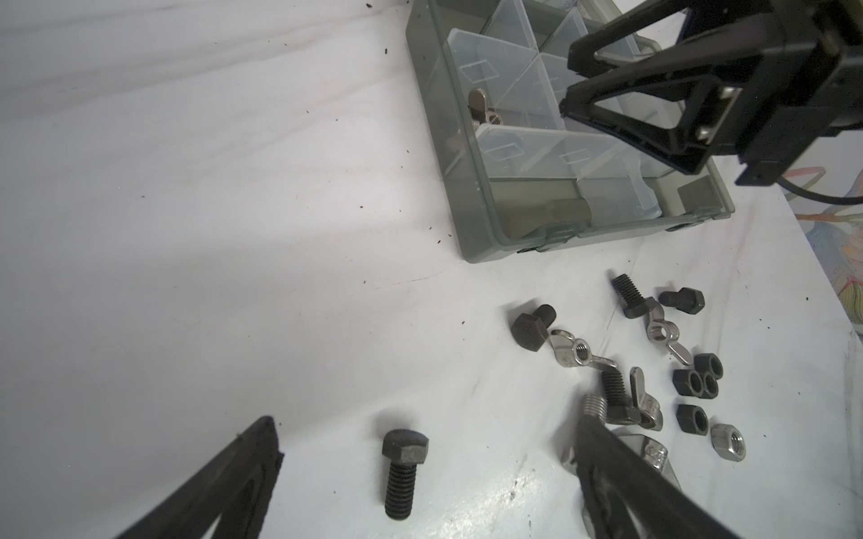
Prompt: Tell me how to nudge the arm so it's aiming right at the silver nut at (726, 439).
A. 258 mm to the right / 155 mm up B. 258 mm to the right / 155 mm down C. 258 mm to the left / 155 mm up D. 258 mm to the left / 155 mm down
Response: B

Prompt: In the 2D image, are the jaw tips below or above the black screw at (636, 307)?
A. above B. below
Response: B

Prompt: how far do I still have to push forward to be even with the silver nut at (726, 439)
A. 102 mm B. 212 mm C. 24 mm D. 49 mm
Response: A

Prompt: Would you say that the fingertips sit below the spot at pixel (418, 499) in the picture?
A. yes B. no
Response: B

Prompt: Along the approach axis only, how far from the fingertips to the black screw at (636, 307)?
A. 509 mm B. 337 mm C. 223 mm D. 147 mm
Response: D

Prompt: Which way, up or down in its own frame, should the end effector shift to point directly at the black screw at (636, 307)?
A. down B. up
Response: A

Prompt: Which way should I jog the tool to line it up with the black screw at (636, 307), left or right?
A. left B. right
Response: B

